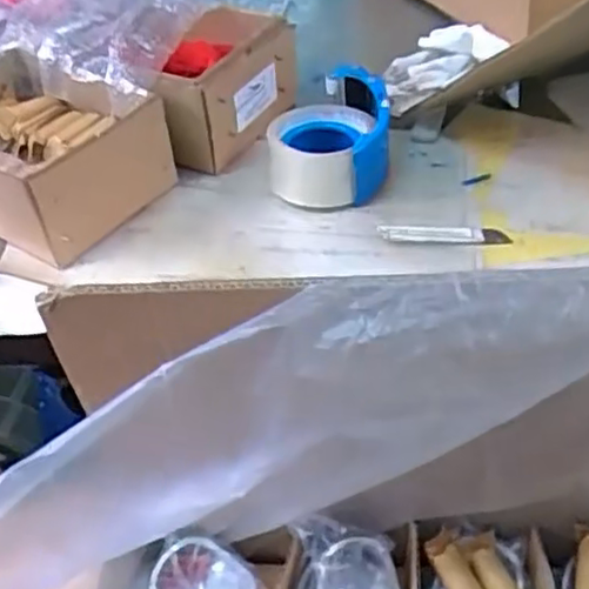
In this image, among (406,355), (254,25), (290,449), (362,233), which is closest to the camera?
(406,355)

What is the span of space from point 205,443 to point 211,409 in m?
0.023

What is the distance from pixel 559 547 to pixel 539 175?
30.3cm

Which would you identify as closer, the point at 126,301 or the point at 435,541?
the point at 126,301

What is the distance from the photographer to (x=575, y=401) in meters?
0.432

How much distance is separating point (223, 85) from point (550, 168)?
0.966 ft

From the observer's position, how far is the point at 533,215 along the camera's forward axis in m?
0.625

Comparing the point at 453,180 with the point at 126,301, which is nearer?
the point at 126,301

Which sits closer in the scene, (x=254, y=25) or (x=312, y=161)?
(x=312, y=161)

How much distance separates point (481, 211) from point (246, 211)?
0.197 meters

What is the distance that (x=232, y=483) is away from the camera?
0.423 metres

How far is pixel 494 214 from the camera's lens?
0.630 metres

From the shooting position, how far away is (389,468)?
451mm

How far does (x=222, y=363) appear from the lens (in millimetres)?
382

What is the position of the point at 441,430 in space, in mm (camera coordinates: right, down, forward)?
(79, 73, 410)

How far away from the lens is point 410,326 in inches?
14.77

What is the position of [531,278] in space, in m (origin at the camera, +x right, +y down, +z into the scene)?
(0.117, -0.008, 0.375)

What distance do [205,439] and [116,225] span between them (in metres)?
0.302

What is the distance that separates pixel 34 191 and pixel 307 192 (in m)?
0.216

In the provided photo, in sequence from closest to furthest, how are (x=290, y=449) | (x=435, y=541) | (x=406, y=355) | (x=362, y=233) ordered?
1. (x=406, y=355)
2. (x=290, y=449)
3. (x=435, y=541)
4. (x=362, y=233)

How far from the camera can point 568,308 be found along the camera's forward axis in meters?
0.369

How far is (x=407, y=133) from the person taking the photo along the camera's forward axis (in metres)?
0.717

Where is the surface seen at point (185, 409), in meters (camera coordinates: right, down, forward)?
(-0.057, 0.059, 0.398)
